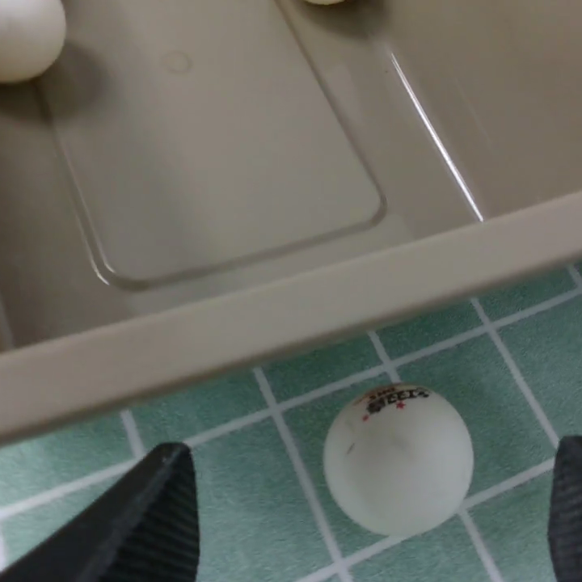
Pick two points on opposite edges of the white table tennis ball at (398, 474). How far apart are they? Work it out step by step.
Actual size ≈ 3.8 cm
Edge pixels: (398, 385), (398, 534)
Size in pixels = 534 − 385 = 149 px
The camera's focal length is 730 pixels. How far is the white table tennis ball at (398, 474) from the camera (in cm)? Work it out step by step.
Distance = focal length × actual size / size in pixels = 730 × 3.8 / 149 = 18.6 cm
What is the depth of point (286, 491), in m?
0.20
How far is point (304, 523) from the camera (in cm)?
19.8
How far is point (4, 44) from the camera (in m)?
0.23
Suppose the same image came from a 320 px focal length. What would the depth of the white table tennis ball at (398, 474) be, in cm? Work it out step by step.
Distance = focal length × actual size / size in pixels = 320 × 3.8 / 149 = 8.2 cm
